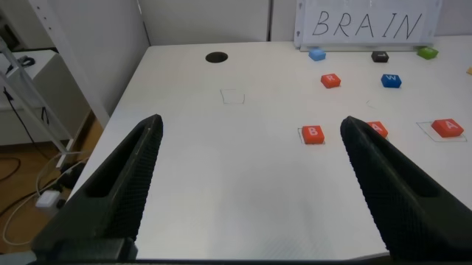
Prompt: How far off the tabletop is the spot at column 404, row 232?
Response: 8.9 inches

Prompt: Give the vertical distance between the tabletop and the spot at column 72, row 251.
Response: 9.5 inches

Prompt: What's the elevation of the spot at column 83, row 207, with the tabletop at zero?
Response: 9.4 inches

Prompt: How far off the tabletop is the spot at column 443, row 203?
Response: 9.3 inches

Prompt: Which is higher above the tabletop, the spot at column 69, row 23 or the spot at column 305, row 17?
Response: The spot at column 69, row 23

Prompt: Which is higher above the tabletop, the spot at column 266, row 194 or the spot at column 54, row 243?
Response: The spot at column 54, row 243

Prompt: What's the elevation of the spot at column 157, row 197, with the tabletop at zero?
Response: 0.0 inches

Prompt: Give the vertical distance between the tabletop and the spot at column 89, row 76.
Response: 2.7 inches

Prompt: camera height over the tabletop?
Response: 12.0 inches

